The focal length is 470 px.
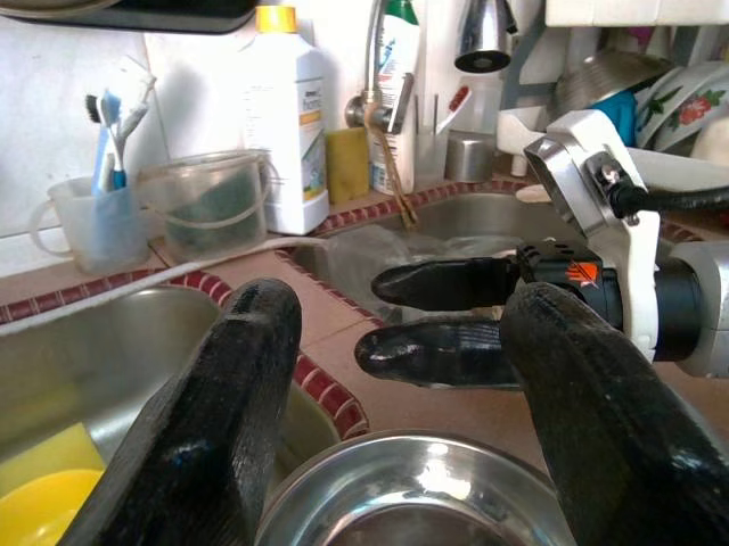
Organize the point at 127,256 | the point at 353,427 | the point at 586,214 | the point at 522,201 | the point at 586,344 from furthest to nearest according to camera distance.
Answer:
the point at 522,201 > the point at 127,256 > the point at 353,427 > the point at 586,214 > the point at 586,344

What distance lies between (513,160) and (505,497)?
1.976 ft

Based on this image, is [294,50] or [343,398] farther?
[294,50]

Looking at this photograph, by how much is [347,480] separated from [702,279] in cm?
17.5

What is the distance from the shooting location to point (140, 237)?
0.44 m

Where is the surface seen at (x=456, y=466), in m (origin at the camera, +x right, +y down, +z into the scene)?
(0.041, 0.094, 0.218)

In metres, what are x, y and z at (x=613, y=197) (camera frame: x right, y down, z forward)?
(0.091, -0.028, 0.171)

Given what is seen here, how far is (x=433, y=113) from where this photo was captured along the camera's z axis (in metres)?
0.70

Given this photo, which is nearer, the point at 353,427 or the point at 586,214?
the point at 586,214

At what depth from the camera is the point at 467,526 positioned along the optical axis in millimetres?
205

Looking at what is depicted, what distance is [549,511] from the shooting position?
200 millimetres

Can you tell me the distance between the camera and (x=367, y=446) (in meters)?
0.22

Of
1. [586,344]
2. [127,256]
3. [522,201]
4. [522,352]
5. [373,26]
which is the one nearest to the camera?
[586,344]

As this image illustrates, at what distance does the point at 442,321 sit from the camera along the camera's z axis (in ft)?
0.61

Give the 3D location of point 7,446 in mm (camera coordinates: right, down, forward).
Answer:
(-313, 152, 395)

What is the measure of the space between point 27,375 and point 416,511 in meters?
0.36

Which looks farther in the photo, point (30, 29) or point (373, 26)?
point (373, 26)

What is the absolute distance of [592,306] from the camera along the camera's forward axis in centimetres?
19.1

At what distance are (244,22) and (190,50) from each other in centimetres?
6.3

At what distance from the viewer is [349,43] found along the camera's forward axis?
0.58 metres

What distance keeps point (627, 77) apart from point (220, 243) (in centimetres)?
58.1

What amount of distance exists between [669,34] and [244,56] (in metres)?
0.58

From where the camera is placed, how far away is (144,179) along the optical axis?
40.8cm
